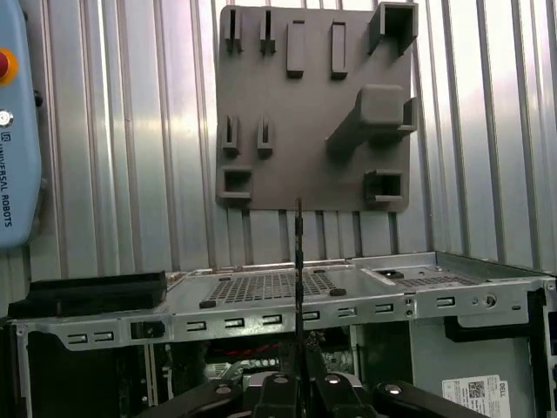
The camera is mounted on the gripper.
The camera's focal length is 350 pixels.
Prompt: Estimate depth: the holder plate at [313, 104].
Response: 37 cm

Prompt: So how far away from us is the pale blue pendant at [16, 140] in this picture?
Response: 32 cm

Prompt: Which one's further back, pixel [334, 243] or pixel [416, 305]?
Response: pixel [334, 243]

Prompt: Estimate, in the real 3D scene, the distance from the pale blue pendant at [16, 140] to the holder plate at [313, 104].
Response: 29 cm

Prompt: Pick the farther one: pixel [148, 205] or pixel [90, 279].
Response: pixel [148, 205]

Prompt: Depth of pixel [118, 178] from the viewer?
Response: 37 cm

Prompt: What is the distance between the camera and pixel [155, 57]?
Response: 37 cm

